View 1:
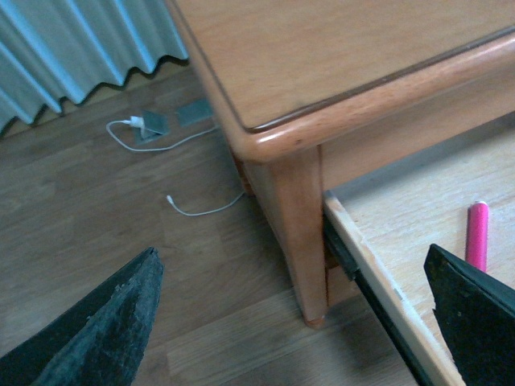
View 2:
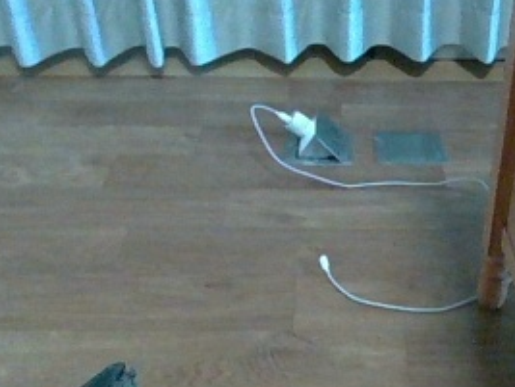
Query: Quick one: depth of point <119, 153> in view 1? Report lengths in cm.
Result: 103.2
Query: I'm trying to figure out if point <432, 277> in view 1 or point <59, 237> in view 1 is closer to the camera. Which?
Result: point <432, 277> in view 1
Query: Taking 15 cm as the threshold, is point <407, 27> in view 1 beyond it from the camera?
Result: Yep
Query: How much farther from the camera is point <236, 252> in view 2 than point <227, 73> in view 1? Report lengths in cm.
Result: 83.2
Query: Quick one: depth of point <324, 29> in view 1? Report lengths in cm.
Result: 24.3
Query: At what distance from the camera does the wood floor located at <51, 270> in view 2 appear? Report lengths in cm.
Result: 105.1
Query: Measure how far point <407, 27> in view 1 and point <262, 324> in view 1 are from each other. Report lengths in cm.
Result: 55.5
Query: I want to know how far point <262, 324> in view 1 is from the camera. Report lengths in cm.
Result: 62.8
